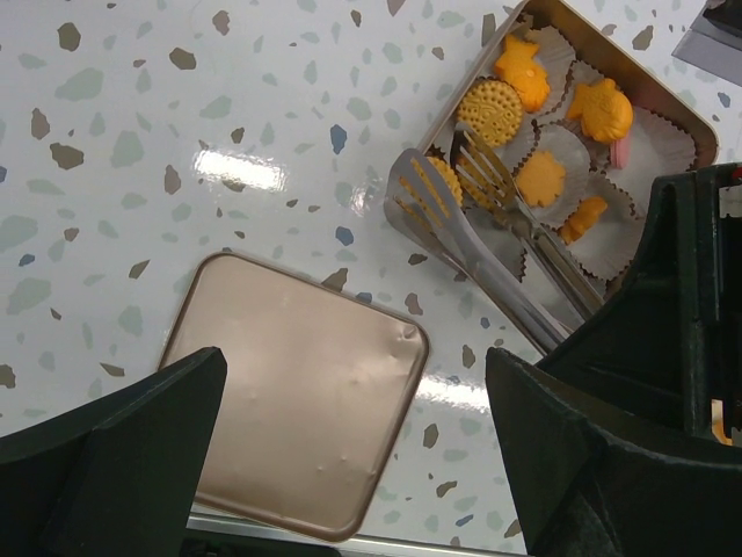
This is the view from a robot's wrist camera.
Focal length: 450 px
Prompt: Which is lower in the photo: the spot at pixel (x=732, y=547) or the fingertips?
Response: The spot at pixel (x=732, y=547).

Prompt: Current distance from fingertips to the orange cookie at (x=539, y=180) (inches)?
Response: Approx. 10.3 in.

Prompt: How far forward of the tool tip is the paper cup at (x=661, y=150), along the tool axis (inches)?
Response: Approx. 9.2 in.

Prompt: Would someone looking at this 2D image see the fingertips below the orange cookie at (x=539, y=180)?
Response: Yes.

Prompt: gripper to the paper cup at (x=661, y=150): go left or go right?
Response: Right.

